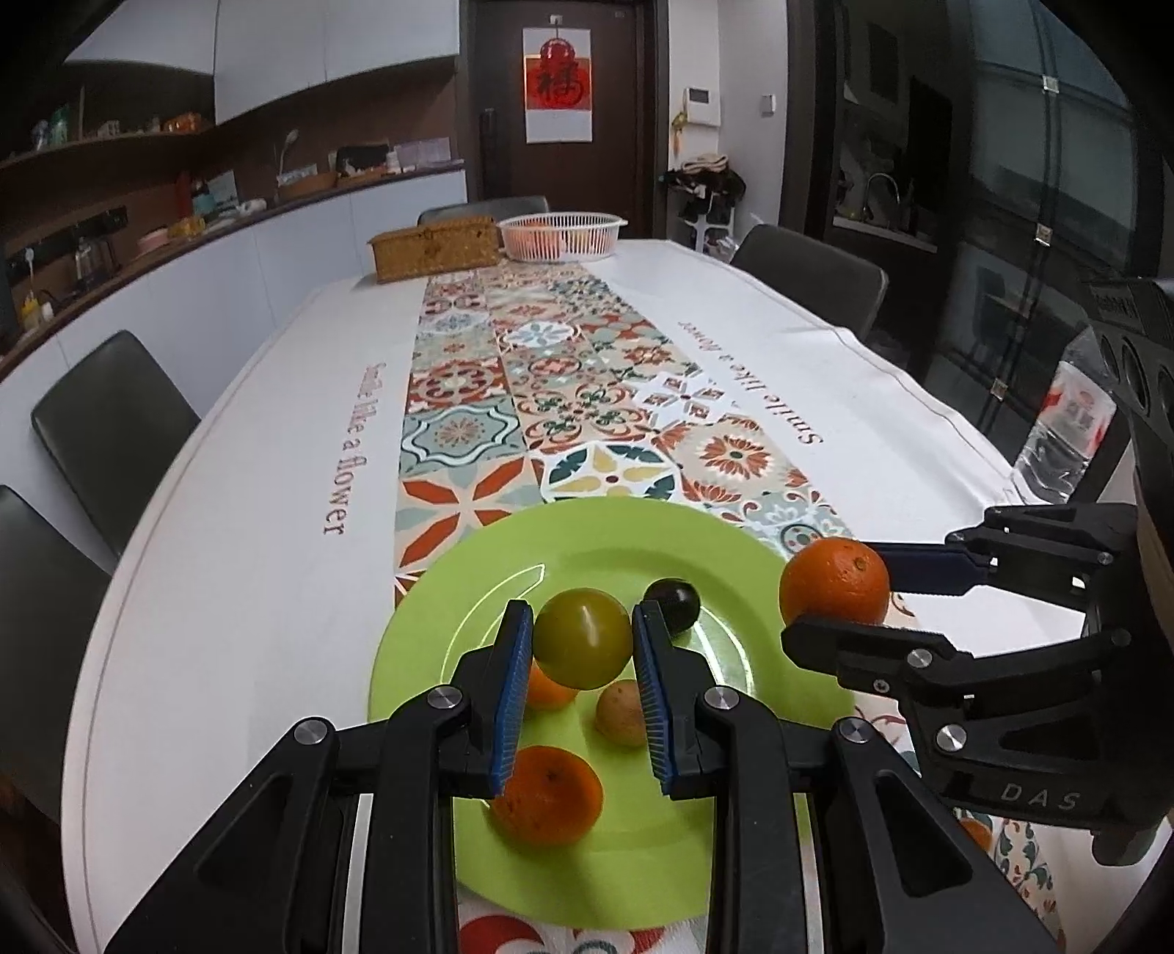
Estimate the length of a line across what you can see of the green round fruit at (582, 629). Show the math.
Physical span ≈ 2.7 cm
Endpoints: (582, 588), (582, 689)
Span in pixels = 689 - 588 = 101 px
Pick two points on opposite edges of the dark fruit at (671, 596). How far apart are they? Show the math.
Physical span ≈ 2.7 cm
Endpoints: (658, 579), (693, 624)
Span in pixels = √((693 - 658)² + (624 - 579)²) = 57 px
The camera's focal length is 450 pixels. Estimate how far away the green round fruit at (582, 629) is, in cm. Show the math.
Distance = focal length · physical span / span in pixels = 450 · 2.7 / 101 = 12.0 cm
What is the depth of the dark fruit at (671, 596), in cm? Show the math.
Distance = focal length · physical span / span in pixels = 450 · 2.7 / 57 = 21.3 cm
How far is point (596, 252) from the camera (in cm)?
82.1
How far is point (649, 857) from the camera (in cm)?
12.7
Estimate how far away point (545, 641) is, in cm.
11.0
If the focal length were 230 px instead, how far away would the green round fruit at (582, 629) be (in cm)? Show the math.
Distance = focal length · physical span / span in pixels = 230 · 2.7 / 101 = 6.1 cm
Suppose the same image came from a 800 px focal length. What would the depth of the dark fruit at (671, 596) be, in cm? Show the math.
Distance = focal length · physical span / span in pixels = 800 · 2.7 / 57 = 37.9 cm
